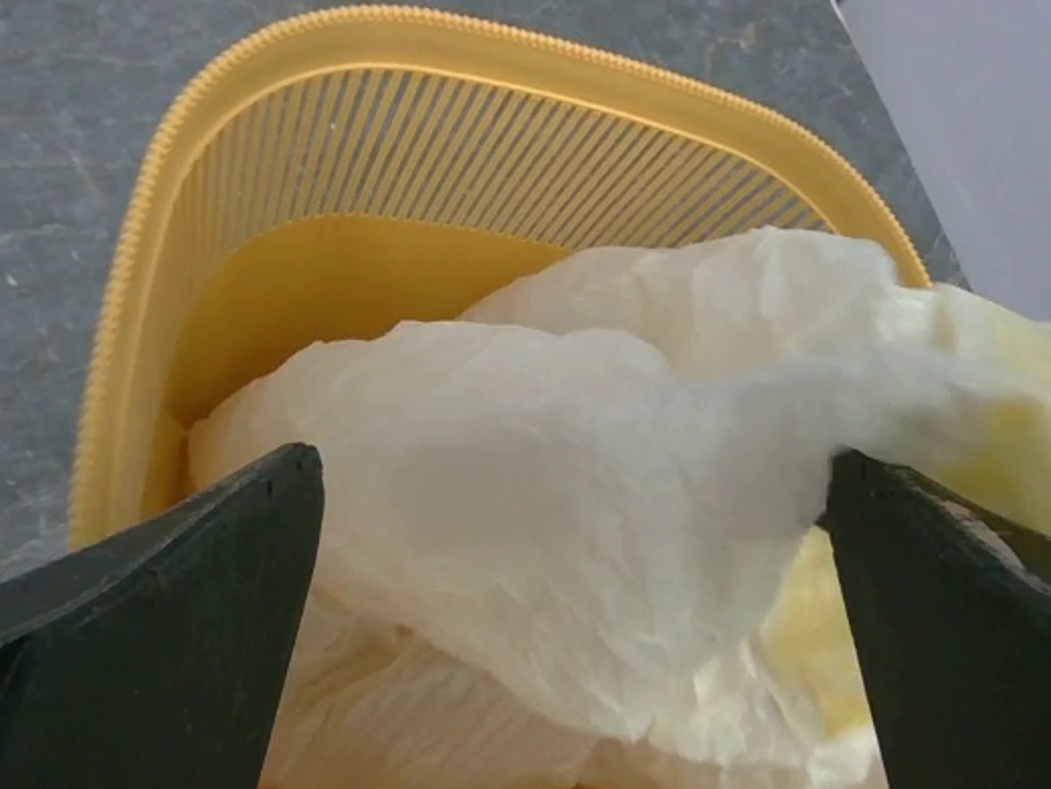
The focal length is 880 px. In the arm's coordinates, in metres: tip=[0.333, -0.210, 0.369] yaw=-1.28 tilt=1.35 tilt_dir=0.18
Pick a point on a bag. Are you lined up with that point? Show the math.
Bag: at (560, 472)
Going straight down, the gripper lands at: (495, 514)
Offset right in the image ≈ 0.008 m
Offset up in the image ≈ 0.005 m
Image right, in the arm's axes = (cos(yaw), sin(yaw)) = (cos(-1.28), sin(-1.28)) = (0.287, -0.958)
Image up, in the arm's axes = (-sin(yaw), cos(yaw)) = (0.958, 0.287)
Move = offset right × image right + offset up × image up = 0.008 × (0.287, -0.958) + 0.005 × (0.958, 0.287) = (0.007, -0.006) m
New position = tip + move = (0.333, -0.210) + (0.007, -0.006) = (0.340, -0.216) m
Length of the move = √(0.007² + (-0.006)²) = 0.009 m
Lined up (within 0.02 m)? 0.009 < 0.02, so yes
